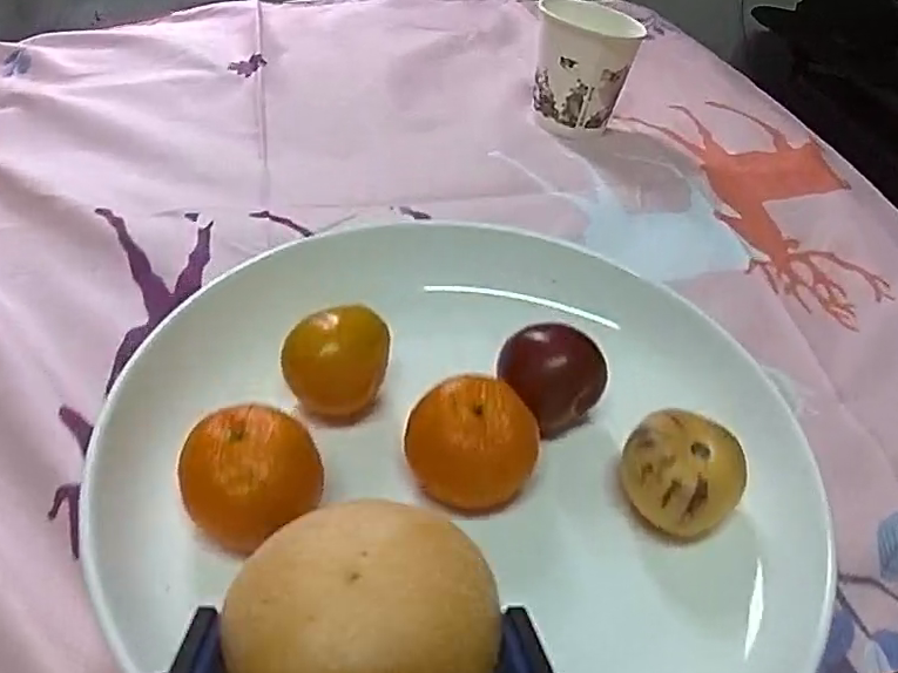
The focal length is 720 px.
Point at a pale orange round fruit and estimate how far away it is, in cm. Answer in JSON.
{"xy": [250, 470], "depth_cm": 21.5}
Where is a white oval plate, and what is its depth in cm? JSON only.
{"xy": [707, 639], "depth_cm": 21.6}
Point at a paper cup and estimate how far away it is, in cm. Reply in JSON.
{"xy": [589, 41], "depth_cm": 37.7}
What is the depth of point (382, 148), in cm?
41.8
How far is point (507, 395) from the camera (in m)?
0.236
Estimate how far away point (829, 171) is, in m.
0.411
